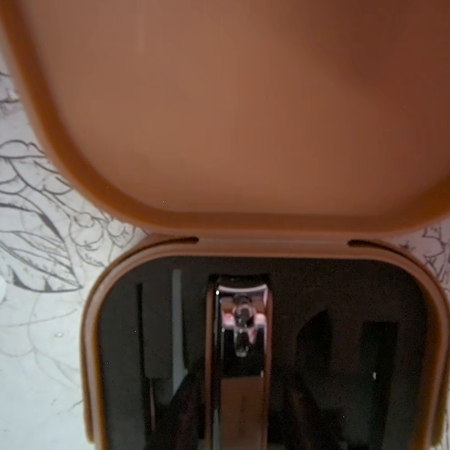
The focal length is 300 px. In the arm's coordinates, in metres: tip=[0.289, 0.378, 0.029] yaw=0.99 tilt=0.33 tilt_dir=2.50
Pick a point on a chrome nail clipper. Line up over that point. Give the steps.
Chrome nail clipper: pixel (240, 329)
Where the gripper would land: (244, 391)
Gap right in the image ≈ -0.001 m
Gap up in the image ≈ 0.024 m
Image right, in the arm's axes = (cos(yaw), sin(yaw)) = (cos(0.99), sin(0.99)) = (0.549, 0.836)
Image up, in the arm's axes = (-sin(yaw), cos(yaw)) = (-0.836, 0.549)
Move = gap right · image right + gap up · image up = -0.001 · (0.549, 0.836) + 0.024 · (-0.836, 0.549) = (-0.021, 0.012) m
Target = tip + move = (0.289, 0.378) + (-0.021, 0.012) = (0.268, 0.390) m
Distance to move = √((-0.021)² + 0.012²) = 0.024 m
Lined up already (within 0.02 m)? 0.024 ≥ 0.02, so no
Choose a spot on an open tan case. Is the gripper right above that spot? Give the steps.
Open tan case: pixel (93, 352)
Where the gripper would land: (244, 391)
Gap right in the image ≈ -0.043 m
Gap up in the image ≈ 0.016 m
Image right, in the arm's axes = (cos(yaw), sin(yaw)) = (cos(0.99), sin(0.99)) = (0.549, 0.836)
Image up, in the arm's axes = (-sin(yaw), cos(yaw)) = (-0.836, 0.549)
Move = gap right · image right + gap up · image up = -0.043 · (0.549, 0.836) + 0.016 · (-0.836, 0.549) = (-0.037, -0.027) m
Target = tip + move = (0.289, 0.378) + (-0.037, -0.027) = (0.252, 0.351) m
Distance to move = √((-0.037)² + (-0.027)²) = 0.046 m
Lined up (within 0.02 m)? 0.046 ≥ 0.02, so no
